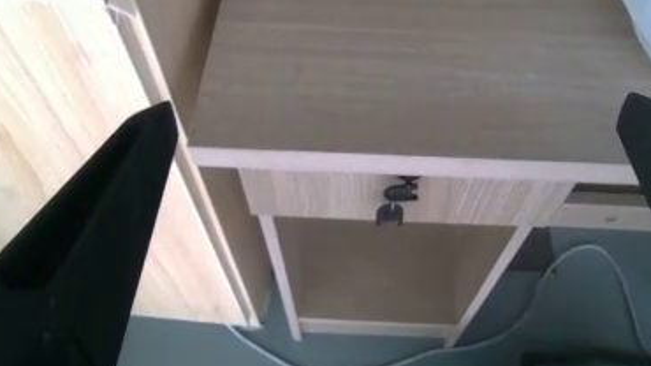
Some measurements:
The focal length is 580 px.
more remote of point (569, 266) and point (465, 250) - point (569, 266)
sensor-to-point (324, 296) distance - 1.00 m
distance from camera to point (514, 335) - 1.08 m
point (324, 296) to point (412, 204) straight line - 0.50 m
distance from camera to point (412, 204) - 0.53 m
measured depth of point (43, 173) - 0.60 m
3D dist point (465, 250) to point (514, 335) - 0.28 m
